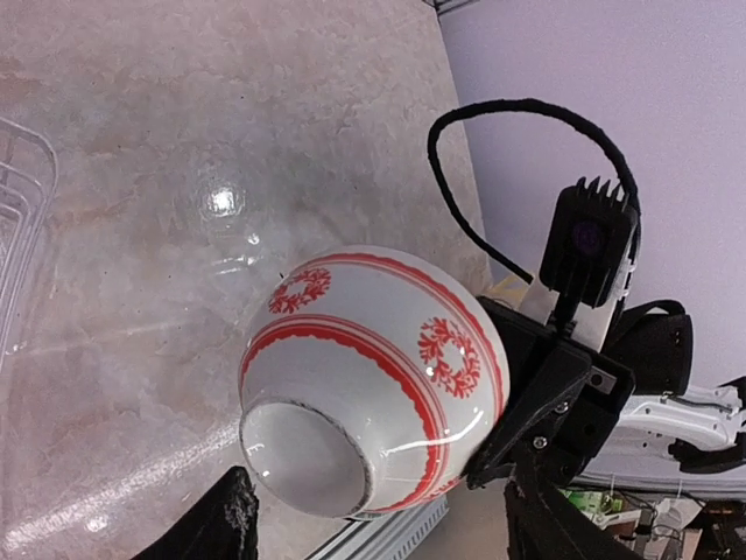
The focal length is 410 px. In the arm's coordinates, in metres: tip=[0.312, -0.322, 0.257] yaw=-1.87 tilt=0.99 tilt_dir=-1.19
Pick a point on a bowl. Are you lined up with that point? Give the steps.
Bowl: pixel (374, 379)
Going straight down, the gripper lands at: (324, 467)
Error right in the image: about 0.012 m
Error up in the image: about 0.025 m
Image right, in the arm's axes = (cos(yaw), sin(yaw)) = (cos(-1.87), sin(-1.87)) = (-0.295, -0.956)
Image up, in the arm's axes = (-sin(yaw), cos(yaw)) = (0.956, -0.295)
Move = error right * image right + error up * image up = 0.012 * (-0.295, -0.956) + 0.025 * (0.956, -0.295) = (0.020, -0.019) m
Target = tip + move = (0.312, -0.322) + (0.020, -0.019) = (0.332, -0.341) m
Distance to move = sqrt(0.020^2 + (-0.019)^2) = 0.028 m
Lined up (within 0.02 m)? 0.028 >= 0.02, so no
